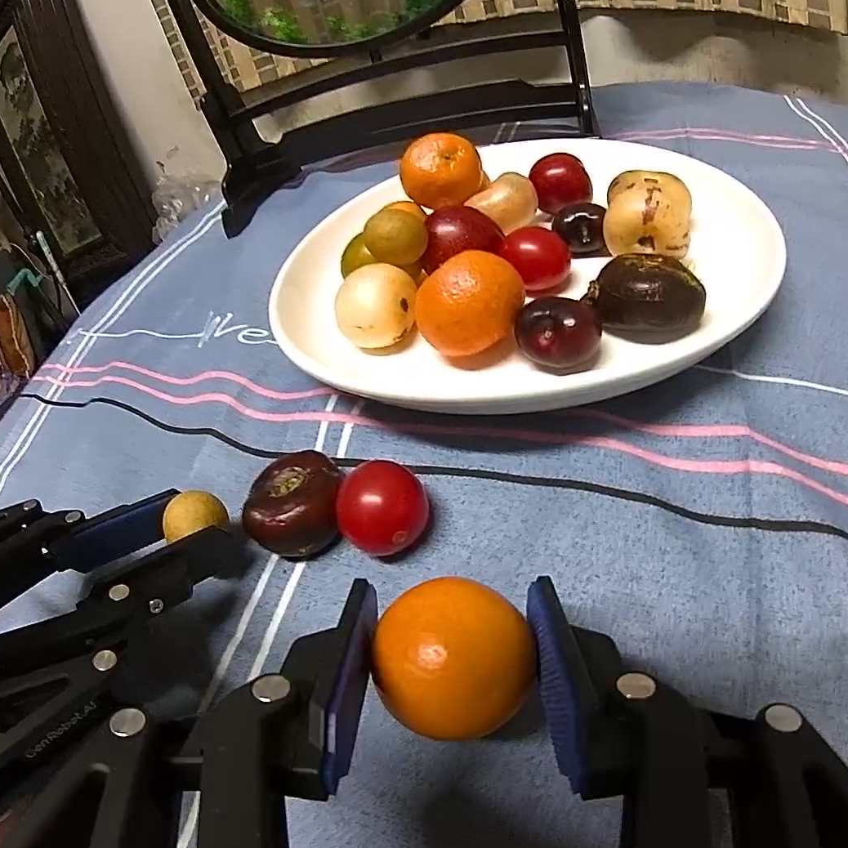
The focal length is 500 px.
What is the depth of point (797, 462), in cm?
14.2
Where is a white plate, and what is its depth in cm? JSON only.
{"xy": [737, 250], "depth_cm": 19.5}
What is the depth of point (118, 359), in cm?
30.4
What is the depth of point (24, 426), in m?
0.296
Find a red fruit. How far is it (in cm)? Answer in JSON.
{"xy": [460, 228], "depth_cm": 21.3}
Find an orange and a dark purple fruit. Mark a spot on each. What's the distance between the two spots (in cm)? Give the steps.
Orange: pixel (451, 644), depth ≈ 9.6 cm
Dark purple fruit: pixel (560, 331), depth ≈ 17.1 cm
Gap across the image ≈ 9.1 cm
Depth gap = 17.1 - 9.6 = 7.5 cm
Distance = √(gap across the image² + depth gap²) = √(9.1² + 7.5²) = 11.8 cm
